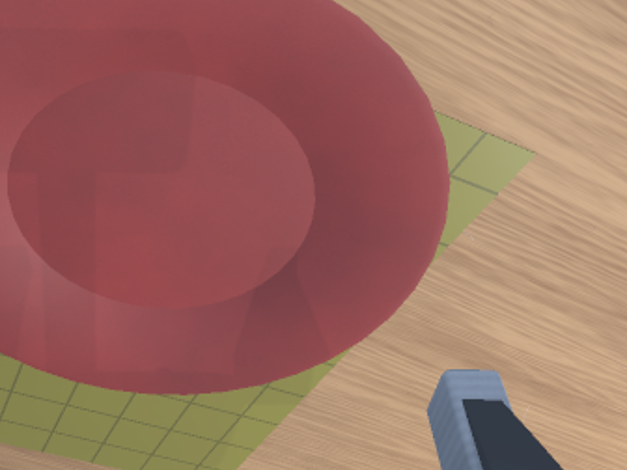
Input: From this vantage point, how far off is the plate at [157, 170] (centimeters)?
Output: Roughly 20.7 cm.
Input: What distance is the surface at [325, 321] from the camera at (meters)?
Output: Roughly 0.249 m.
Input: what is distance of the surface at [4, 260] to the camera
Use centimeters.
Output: I'd say 22.0 cm.
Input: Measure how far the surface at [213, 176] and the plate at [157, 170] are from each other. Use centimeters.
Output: 1.7 cm
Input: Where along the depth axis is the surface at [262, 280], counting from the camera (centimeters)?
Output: The camera is 24.5 cm from the surface at [262, 280].
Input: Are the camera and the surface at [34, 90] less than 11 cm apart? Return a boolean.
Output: False
